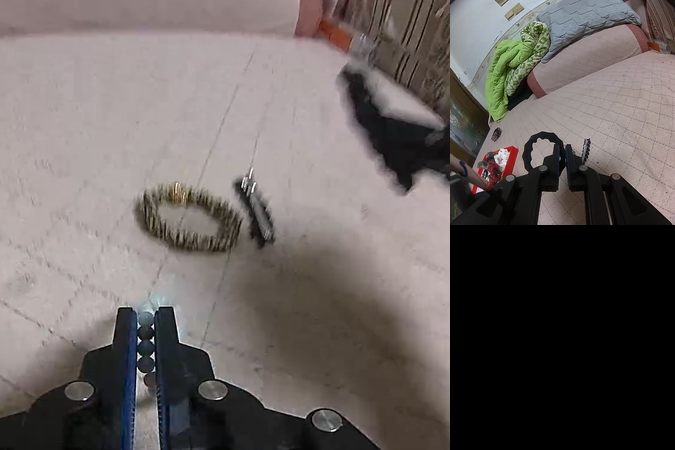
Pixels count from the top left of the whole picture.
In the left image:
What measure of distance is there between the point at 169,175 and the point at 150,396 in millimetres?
160

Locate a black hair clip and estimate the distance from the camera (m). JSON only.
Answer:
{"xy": [254, 213], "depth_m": 0.255}

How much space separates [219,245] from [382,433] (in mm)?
147

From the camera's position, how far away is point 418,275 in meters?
0.26

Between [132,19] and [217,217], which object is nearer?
[217,217]

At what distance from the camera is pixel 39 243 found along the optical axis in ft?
0.61

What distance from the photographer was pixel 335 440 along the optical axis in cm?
6.3

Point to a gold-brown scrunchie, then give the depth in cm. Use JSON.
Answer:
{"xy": [190, 218], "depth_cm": 23.5}

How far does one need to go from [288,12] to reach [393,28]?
228mm

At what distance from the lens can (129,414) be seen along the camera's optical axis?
73 millimetres

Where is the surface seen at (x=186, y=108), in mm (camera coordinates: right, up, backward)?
(-34, 112, -337)

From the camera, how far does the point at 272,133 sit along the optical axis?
1.127 ft

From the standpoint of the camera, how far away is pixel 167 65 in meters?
0.41

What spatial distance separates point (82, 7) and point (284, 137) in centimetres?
37.9

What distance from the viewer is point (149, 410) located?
14.3 centimetres

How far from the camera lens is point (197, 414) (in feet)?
0.24

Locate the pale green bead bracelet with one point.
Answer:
[146,349]

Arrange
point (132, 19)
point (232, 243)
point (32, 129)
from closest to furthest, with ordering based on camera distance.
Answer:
point (232, 243) < point (32, 129) < point (132, 19)

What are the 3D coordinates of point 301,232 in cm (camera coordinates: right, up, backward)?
(5.4, -0.6, -25.5)

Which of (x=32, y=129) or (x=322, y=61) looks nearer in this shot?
(x=32, y=129)
